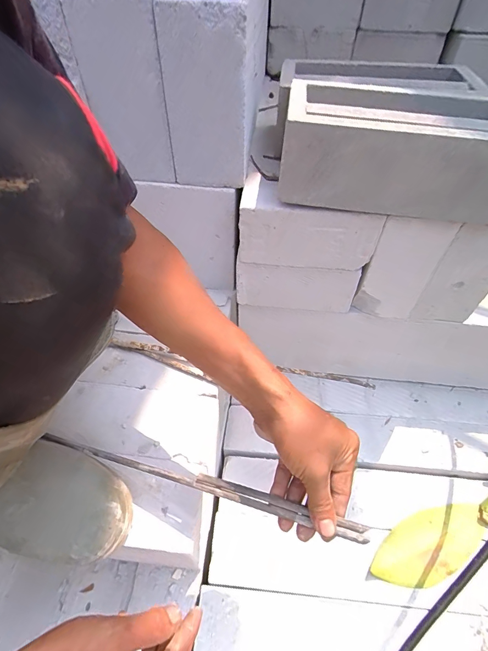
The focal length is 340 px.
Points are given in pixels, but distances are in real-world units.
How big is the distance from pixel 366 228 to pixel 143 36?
1.127 ft

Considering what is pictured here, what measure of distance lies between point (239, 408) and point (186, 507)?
309 mm

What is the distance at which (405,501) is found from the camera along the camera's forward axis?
590mm

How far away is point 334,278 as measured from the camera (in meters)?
0.537

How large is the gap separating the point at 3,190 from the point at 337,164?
38.1cm

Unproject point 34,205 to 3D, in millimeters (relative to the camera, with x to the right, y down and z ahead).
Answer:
(-65, -37, 105)

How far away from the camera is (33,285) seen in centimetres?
11.3

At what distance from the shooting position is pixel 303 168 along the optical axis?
41.1 cm

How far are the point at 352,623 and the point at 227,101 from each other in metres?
0.719

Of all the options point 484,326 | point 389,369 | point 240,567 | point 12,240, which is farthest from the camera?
point 389,369

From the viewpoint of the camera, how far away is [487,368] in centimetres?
66.3

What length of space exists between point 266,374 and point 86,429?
0.295 metres

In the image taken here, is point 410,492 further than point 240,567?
Yes

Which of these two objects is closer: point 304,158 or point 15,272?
point 15,272

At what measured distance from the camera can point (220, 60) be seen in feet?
1.209

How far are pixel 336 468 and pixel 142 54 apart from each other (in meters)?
0.482

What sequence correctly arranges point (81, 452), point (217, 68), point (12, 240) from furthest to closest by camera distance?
point (81, 452) > point (217, 68) > point (12, 240)

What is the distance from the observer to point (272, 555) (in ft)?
1.775

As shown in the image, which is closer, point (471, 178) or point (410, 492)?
point (471, 178)

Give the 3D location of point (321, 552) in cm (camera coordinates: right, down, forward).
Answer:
(12.5, 36.4, 54.3)

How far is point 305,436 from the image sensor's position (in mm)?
292

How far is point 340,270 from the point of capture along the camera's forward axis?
0.524 meters

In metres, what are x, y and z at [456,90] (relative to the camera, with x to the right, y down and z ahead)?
(0.291, -0.320, 0.462)
